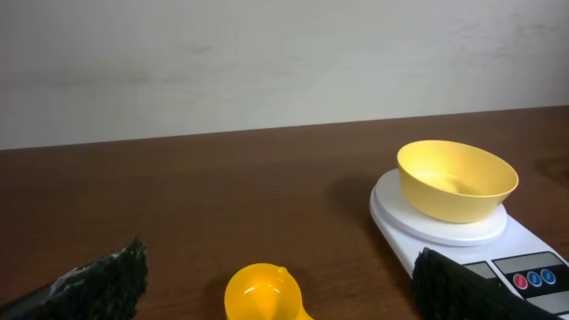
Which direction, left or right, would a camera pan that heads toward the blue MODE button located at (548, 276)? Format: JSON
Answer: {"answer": "right"}
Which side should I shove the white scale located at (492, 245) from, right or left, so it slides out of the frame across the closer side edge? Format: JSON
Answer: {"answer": "left"}
